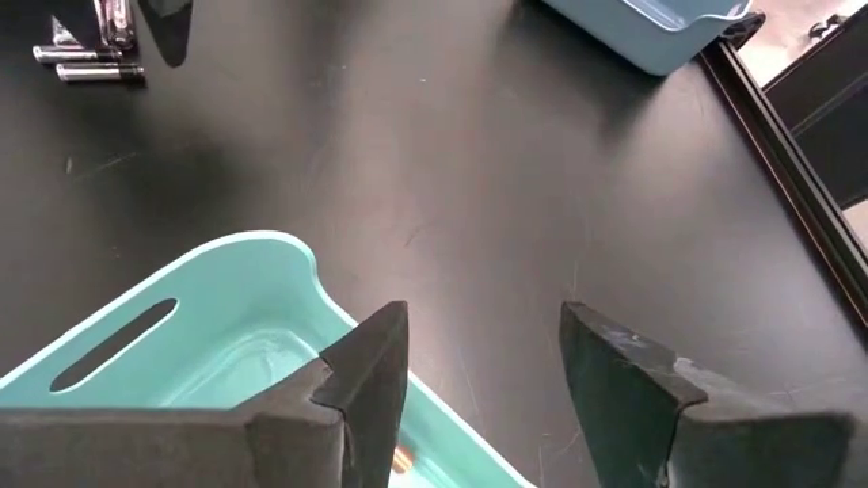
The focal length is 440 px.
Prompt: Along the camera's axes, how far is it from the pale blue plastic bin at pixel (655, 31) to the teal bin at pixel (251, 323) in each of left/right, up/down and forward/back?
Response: 11.4 in left, then 9.1 in down, then 6.5 in back

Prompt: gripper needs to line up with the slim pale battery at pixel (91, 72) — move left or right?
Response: left

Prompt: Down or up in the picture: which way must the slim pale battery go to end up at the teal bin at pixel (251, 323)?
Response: down

